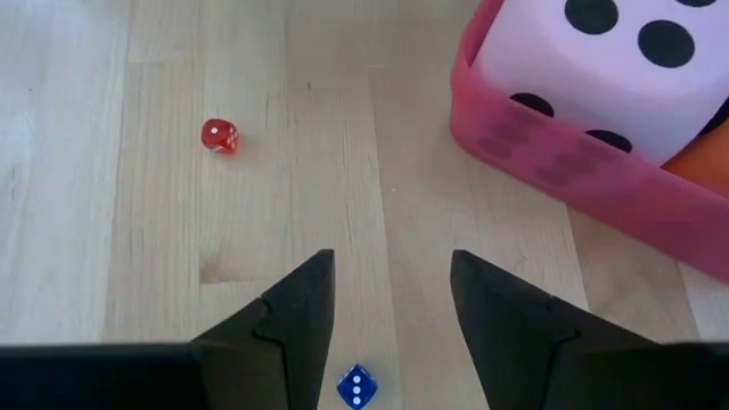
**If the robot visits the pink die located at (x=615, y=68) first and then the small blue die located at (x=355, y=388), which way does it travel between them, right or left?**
left

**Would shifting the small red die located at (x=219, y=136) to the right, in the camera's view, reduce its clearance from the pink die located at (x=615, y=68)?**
yes

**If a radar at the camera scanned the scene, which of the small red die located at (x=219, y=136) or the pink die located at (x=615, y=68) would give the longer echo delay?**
the small red die

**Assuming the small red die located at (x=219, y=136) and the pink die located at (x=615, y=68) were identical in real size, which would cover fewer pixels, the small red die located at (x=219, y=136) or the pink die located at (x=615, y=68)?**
the small red die

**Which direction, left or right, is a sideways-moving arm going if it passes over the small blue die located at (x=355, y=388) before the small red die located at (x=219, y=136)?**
left

